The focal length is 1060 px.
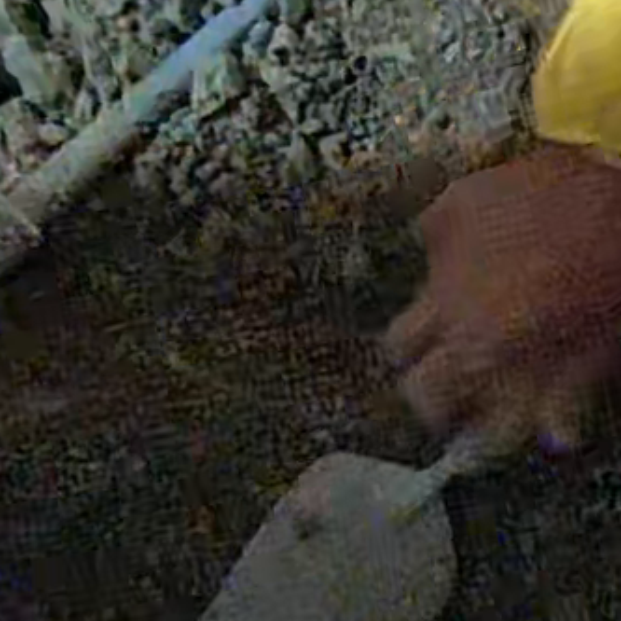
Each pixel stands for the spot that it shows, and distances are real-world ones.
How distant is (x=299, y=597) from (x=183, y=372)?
0.407ft

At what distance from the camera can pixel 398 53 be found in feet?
1.71

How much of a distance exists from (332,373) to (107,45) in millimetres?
198

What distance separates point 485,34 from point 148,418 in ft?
0.83

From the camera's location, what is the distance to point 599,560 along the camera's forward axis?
0.52 meters

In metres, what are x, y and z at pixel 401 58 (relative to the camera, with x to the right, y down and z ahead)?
(0.045, -0.125, 0.520)

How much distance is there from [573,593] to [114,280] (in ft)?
0.89

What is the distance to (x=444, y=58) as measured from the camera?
20.36 inches

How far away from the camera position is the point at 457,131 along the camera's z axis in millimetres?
519

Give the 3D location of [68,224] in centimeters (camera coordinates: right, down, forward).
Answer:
(-11.6, -4.2, 51.9)

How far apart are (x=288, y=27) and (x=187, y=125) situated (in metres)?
0.07

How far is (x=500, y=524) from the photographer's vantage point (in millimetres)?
528

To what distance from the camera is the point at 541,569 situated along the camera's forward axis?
0.53m

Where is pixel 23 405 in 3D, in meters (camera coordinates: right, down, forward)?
(-0.138, 0.045, 0.533)

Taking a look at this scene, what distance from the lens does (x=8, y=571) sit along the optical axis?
0.53m

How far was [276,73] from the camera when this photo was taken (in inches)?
20.28

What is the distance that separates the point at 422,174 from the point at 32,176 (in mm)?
186

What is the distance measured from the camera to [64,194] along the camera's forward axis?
50.9 cm
